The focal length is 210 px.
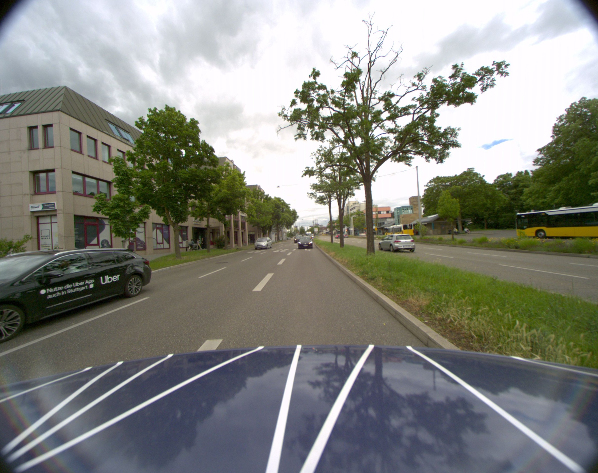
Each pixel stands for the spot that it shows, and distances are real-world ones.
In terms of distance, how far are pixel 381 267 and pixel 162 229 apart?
25936mm

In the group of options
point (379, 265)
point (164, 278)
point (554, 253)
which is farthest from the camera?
point (554, 253)

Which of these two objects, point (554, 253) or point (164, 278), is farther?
point (554, 253)

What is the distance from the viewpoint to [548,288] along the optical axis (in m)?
5.80

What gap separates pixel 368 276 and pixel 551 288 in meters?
4.73

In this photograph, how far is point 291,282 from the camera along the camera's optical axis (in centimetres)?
789

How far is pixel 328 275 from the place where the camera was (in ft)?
29.1

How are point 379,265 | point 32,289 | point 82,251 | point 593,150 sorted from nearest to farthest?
1. point 32,289
2. point 379,265
3. point 82,251
4. point 593,150

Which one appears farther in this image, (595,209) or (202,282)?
(595,209)

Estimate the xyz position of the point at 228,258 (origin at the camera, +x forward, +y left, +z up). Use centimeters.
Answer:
(1871, 613, -190)

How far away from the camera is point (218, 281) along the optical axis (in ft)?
28.6

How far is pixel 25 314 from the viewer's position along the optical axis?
3799 mm

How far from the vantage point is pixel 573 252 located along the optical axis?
11.8m

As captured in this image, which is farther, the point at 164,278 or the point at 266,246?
the point at 266,246

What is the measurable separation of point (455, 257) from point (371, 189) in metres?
7.20

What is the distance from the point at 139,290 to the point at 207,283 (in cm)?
230

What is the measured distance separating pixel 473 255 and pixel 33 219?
31.2 metres

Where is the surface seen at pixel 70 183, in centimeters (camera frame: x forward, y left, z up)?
(1591, 1687, 390)

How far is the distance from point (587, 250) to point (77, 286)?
21.2 meters

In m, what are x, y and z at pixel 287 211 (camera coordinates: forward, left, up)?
(70.86, 3.74, 8.29)

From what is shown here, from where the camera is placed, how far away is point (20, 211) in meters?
15.8

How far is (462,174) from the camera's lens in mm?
40026

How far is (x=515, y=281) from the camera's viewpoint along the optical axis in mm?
6650
